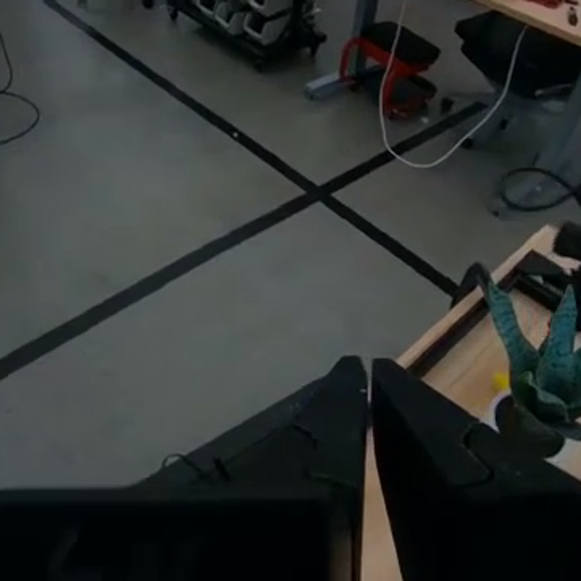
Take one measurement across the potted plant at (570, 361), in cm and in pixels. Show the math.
Actual span ≈ 13.2 cm
Edge pixels: (566, 437), (575, 300)
Span in pixels = √((575 − 566)² + (437 − 300)²) = 137 px
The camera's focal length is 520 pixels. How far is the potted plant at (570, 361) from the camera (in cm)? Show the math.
Distance from the camera = focal length × actual span / span in pixels = 520 × 13.2 / 137 = 50.1 cm
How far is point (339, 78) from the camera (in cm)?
297.8
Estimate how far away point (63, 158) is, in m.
2.266
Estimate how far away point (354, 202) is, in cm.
231.2
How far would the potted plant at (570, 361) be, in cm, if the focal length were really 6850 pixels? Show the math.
Distance from the camera = focal length × actual span / span in pixels = 6850 × 13.2 / 137 = 660.0 cm
